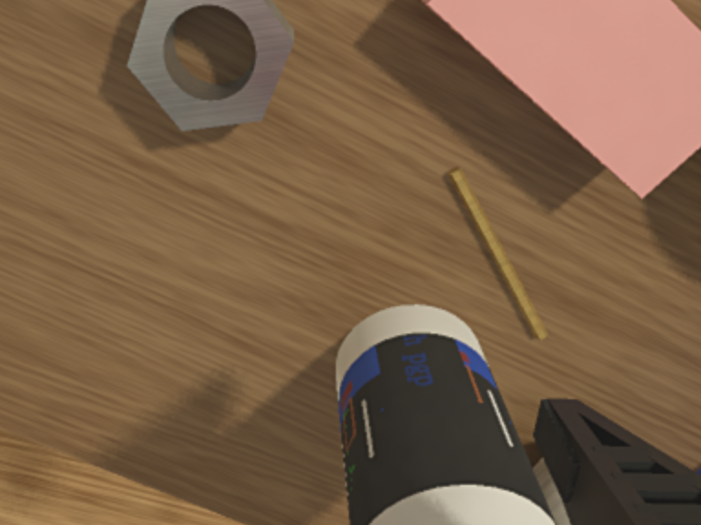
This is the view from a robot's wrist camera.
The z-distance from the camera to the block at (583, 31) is 157 mm.
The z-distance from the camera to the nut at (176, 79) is 160 mm.
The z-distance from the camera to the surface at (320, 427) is 224 mm.
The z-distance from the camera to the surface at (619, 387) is 225 mm.
